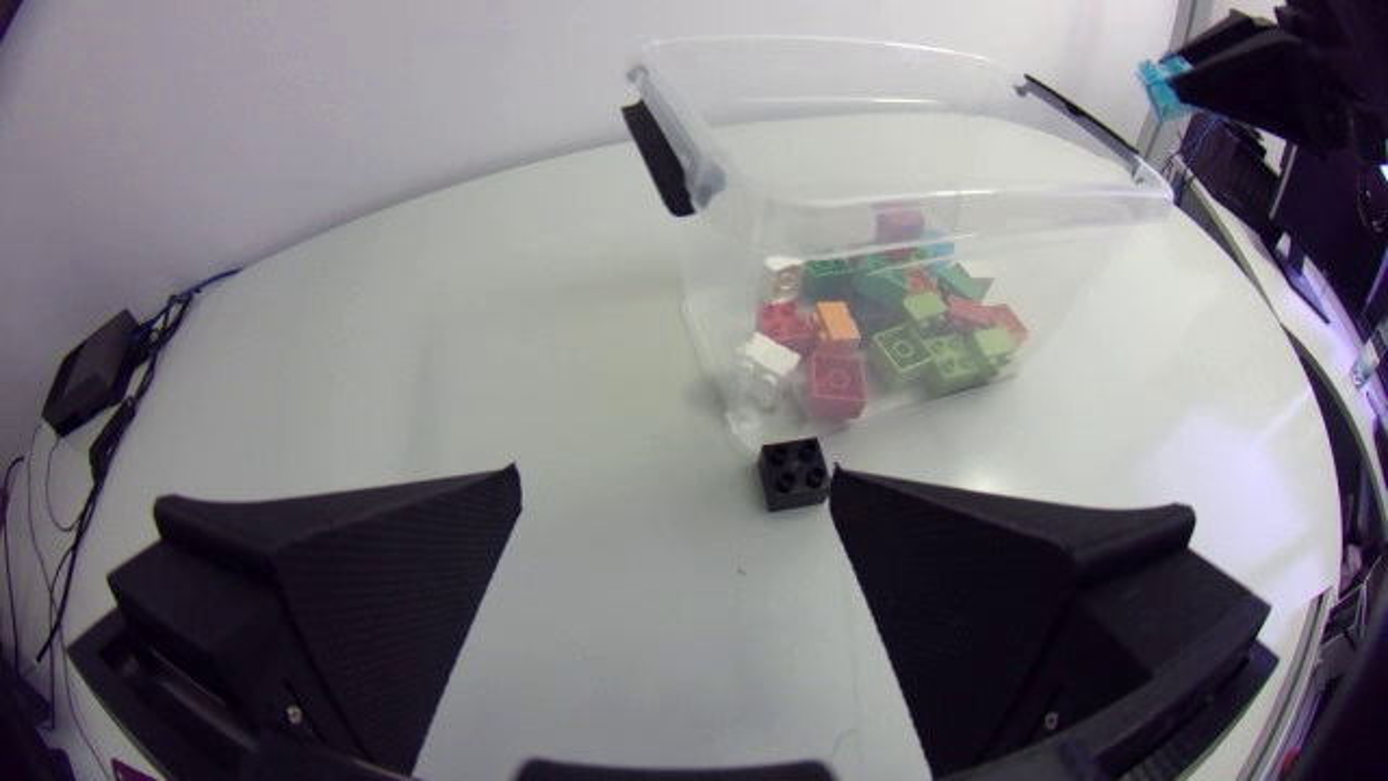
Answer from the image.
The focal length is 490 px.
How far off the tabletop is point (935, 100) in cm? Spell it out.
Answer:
fourteen centimetres
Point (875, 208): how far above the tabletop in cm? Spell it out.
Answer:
eighteen centimetres
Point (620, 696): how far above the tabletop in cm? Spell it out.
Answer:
zero centimetres
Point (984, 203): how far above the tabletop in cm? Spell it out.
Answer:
eighteen centimetres
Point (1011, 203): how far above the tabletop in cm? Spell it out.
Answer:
seventeen centimetres
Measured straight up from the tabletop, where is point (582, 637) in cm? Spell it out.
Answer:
zero centimetres
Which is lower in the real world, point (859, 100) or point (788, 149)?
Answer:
point (788, 149)
